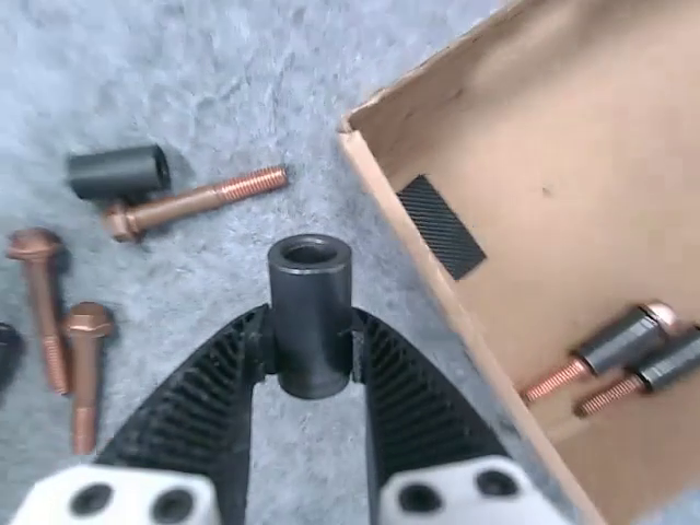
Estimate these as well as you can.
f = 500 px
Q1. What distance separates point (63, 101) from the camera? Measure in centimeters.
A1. 19.6cm

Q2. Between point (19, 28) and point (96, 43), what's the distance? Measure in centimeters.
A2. 2.9cm

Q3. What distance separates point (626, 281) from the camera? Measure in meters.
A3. 0.231m

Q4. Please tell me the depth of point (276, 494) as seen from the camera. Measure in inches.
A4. 9.8in

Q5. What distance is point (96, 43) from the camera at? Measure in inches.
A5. 7.5in

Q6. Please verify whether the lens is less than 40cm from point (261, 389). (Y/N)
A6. Y

